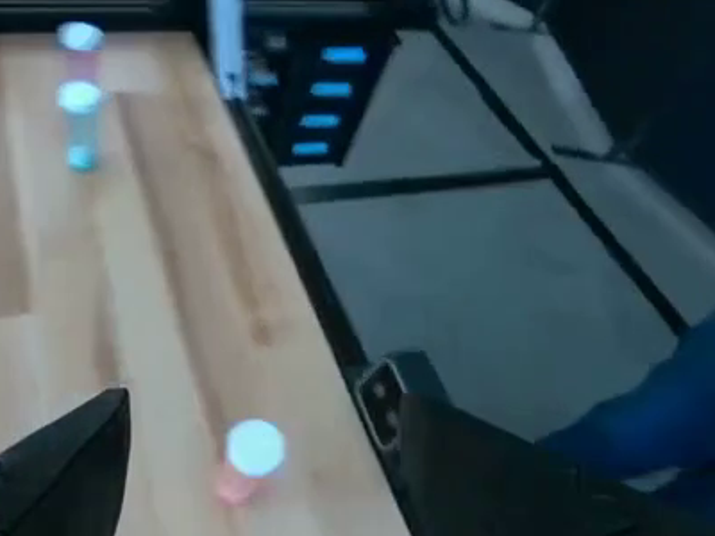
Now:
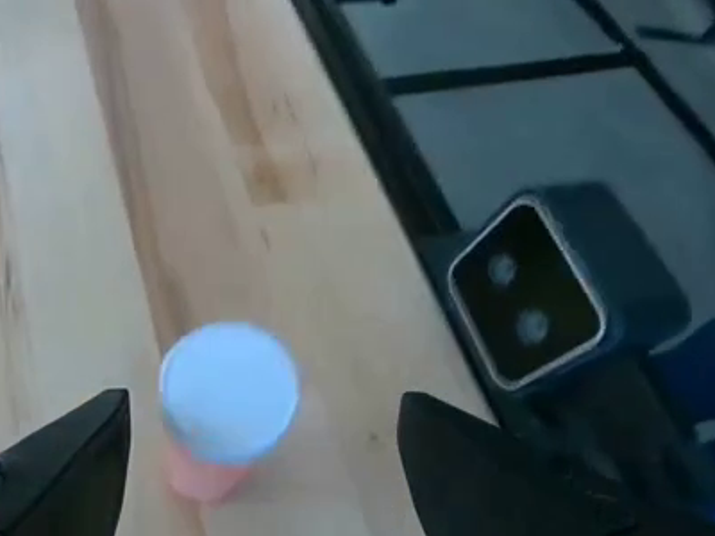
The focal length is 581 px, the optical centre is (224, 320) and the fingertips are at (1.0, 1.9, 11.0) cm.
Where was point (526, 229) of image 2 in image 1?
[388, 374]
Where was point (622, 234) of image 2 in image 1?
[431, 380]
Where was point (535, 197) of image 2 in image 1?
[391, 359]
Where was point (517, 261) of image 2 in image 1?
[385, 388]
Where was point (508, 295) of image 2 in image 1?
[382, 402]
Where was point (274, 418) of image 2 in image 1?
[276, 458]
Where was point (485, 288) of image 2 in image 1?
[373, 398]
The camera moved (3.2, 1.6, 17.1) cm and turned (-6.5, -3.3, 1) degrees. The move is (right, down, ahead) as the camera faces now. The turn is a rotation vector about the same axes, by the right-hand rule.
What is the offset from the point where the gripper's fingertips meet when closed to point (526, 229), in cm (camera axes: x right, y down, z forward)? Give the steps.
Match in image 1: (388, 374)
Lens distortion: small
Without the rotation = (388, 374) rotated by (6.5, 3.3, -1) degrees = (424, 305)
Parallax in x = 424 - 526 = -102 px
Pixels from centre = 424 - 224 = 200 px
Depth = (focal length × move right - pixels from centre × move ahead) / parallax = (581 × 3.2 - 200 × 17.1) / (-102) = (1859.2 - 3420) / (-102) = -1560.8 / (-102) = 15.3 cm
Right of the camera = (x - centre x) × depth / focal length = (526 - 224) × 15.3 / 581 = 8.0 cm
Down from the camera = (y - centre y) × depth / focal length = (229 - 320) × 15.3 / 581 = -2.4 cm
From the fingertips = (right, down, depth) - fingertips = (8.0, -2.4, 15.3) - (1.0, 1.9, 11.0) = (7.0, -4.3, 4.3) cm
Is that point where the fingertips would close? no
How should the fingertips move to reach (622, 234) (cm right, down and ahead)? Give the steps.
Match in image 1: (431, 380)
Lens distortion: small
Without the rotation = (431, 380) rotated by (6.5, 3.3, -1) degrees = (469, 310)
Parallax in x = 469 - 622 = -153 px
Pixels from centre = 469 - 224 = 245 px
Depth = (focal length × move right - pixels from centre × move ahead) / parallax = (581 × 3.2 - 245 × 17.1) / (-153) = (1859.2 - 4189.5) / (-153) = -2330.3 / (-153) = 15.2 cm
Right of the camera ≈ 10.6 cm
Down from the camera ≈ -2.3 cm
From the fingertips = (right, down, depth) - fingertips = (10.6, -2.3, 15.2) - (1.0, 1.9, 11.0) = (9.6, -4.2, 4.2) cm
Is that point where the fingertips would close? no
